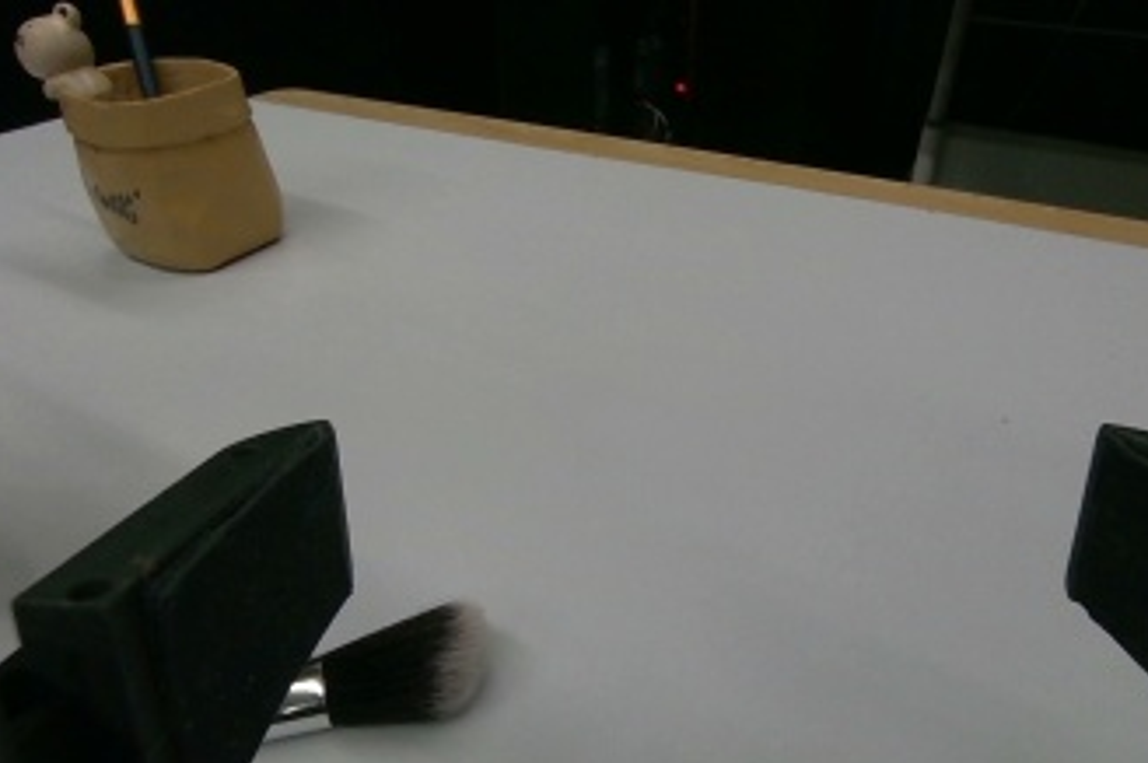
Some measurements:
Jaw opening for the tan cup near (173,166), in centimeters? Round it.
7 centimeters.
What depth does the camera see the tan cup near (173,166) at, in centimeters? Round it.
32 centimeters.
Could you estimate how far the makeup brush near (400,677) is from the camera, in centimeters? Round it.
16 centimeters.
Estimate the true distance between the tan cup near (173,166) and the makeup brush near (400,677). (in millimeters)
272 millimeters.
